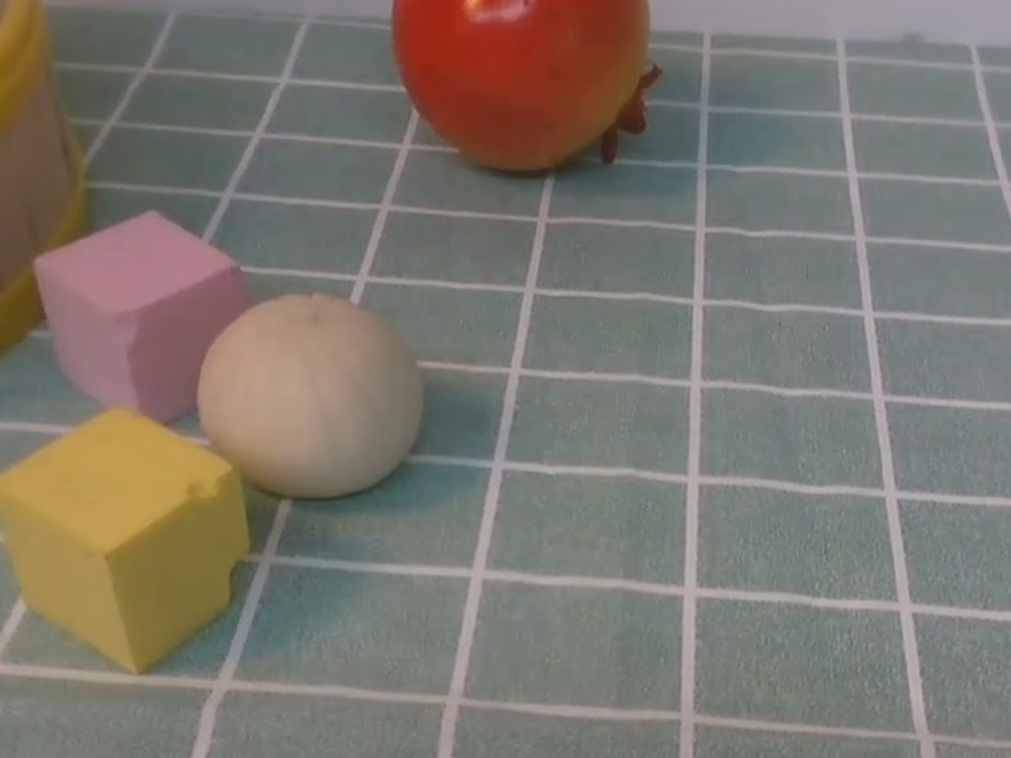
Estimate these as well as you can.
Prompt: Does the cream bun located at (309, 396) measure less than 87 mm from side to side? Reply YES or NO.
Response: YES

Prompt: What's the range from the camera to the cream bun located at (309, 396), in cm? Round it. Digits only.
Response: 33

